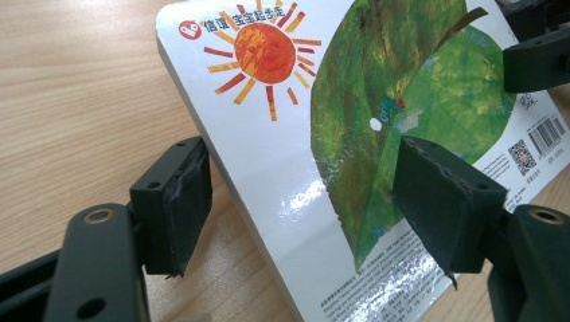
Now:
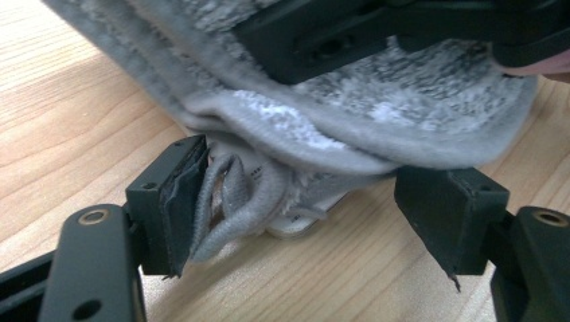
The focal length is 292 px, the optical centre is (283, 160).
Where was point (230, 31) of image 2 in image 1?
moved
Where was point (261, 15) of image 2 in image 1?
moved
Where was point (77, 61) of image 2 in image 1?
[133, 162]
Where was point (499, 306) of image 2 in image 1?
on the gripper
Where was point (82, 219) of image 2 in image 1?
on the gripper
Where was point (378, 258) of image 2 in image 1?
out of view
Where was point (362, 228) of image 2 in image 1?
out of view
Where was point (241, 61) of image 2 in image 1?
moved
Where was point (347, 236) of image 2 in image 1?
out of view
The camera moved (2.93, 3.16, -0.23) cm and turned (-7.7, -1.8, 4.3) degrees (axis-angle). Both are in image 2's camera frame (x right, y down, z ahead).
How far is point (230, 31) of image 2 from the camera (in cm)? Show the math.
Match in image 1: it moved, so can't triangulate
Depth ~ 7.0 cm
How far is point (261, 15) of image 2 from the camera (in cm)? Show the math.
Match in image 1: it moved, so can't triangulate
Depth ~ 6.5 cm
